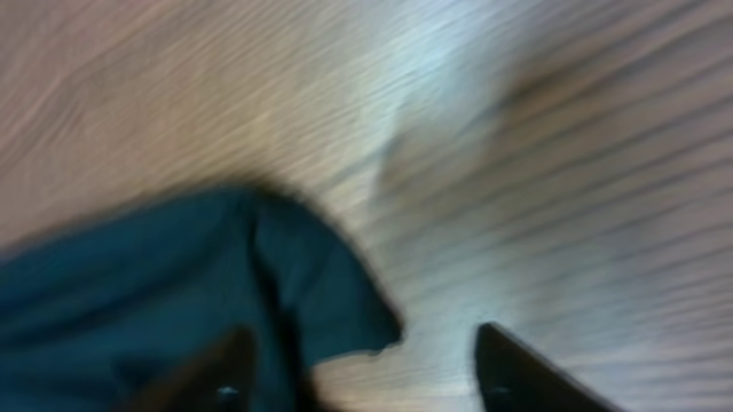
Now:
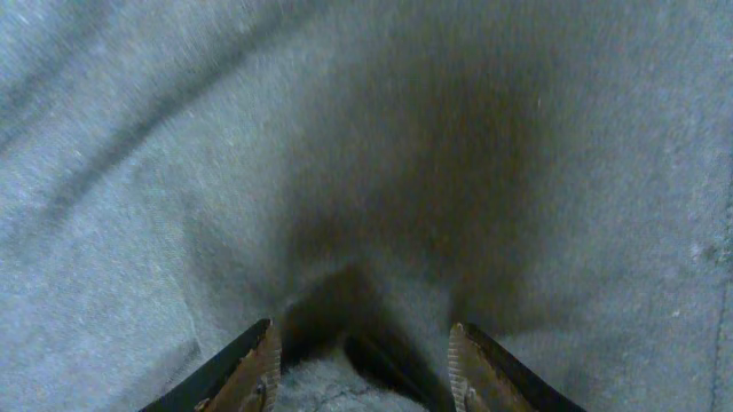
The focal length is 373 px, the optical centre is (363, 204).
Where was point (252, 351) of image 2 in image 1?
on the gripper
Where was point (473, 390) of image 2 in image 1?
on the gripper
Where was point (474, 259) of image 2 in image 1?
[253, 199]
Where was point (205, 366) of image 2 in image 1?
on the gripper
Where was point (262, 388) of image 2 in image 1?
on the gripper
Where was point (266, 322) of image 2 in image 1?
on the gripper
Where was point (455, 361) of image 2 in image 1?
on the gripper
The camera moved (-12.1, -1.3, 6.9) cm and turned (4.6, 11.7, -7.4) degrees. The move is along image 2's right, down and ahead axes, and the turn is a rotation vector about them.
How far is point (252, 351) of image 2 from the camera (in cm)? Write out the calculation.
In image 1: it moves with the camera, so can't triangulate
Depth by eye ≈ 7.6 cm
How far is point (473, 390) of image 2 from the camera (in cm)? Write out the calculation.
In image 1: it moves with the camera, so can't triangulate
Depth by eye ≈ 7.9 cm
